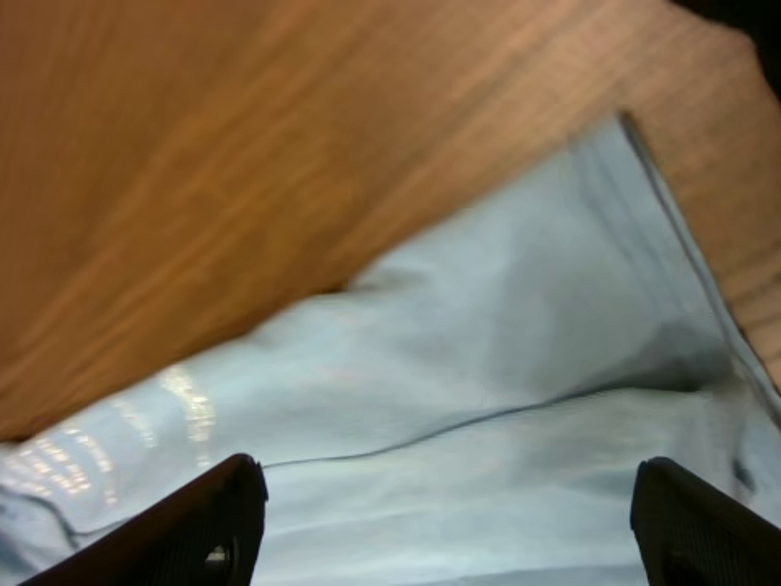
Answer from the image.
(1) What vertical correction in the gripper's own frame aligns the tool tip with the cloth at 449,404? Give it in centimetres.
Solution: 6.6 cm down
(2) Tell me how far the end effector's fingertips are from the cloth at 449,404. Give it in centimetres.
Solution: Around 13.1 cm
